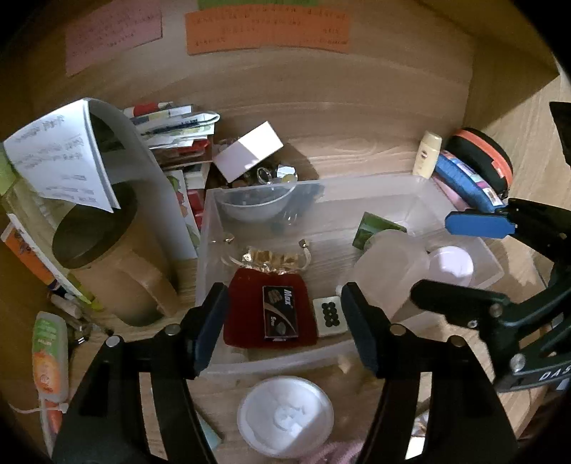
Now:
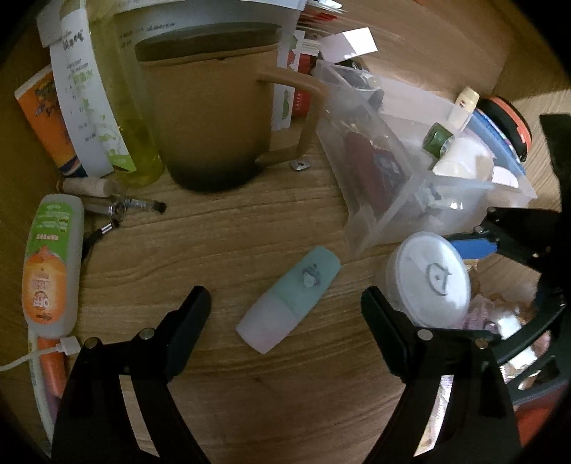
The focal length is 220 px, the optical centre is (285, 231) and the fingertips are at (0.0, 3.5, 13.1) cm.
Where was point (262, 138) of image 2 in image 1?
[150, 296]
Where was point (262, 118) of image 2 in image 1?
[138, 288]
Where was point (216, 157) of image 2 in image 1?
[125, 313]
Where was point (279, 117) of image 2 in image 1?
[190, 246]
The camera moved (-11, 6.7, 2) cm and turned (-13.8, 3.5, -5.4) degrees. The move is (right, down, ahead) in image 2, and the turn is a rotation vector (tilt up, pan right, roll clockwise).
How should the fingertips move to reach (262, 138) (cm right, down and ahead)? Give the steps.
Match in image 1: (150, 296)
Lens distortion: too large to triangulate
Depth by eye: about 13.8 cm
Right of the camera: about -1.5 cm
Down from the camera: about -6.3 cm
Offset = (right, down, depth) - fingertips = (-1.5, -6.3, 13.8) - (0.0, 3.5, 13.1) = (-1.5, -9.8, 0.7) cm
Between the fingers? no
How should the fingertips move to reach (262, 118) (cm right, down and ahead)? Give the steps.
Match in image 1: (138, 288)
Lens distortion: too large to triangulate
Depth by eye: about 12.2 cm
Right of the camera: about -1.4 cm
Down from the camera: about -6.9 cm
Offset = (right, down, depth) - fingertips = (-1.4, -6.9, 12.2) - (0.0, 3.5, 13.1) = (-1.4, -10.4, -0.9) cm
Between the fingers? no
